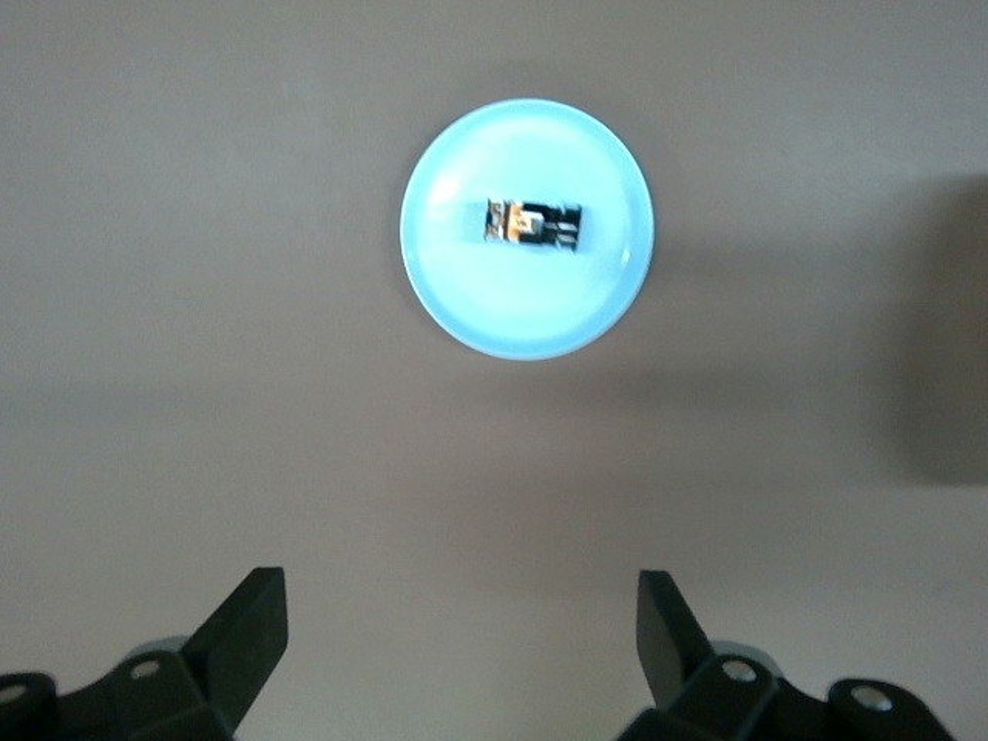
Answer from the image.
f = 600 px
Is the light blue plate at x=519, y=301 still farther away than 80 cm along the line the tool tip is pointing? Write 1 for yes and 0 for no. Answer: 0
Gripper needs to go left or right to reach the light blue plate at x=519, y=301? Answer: Right.
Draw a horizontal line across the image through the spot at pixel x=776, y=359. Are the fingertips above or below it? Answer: Below.
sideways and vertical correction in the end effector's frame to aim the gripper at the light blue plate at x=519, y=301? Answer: Right by 2.6 cm, then up by 9.4 cm.
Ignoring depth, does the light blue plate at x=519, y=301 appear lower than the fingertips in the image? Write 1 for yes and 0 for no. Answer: 0.
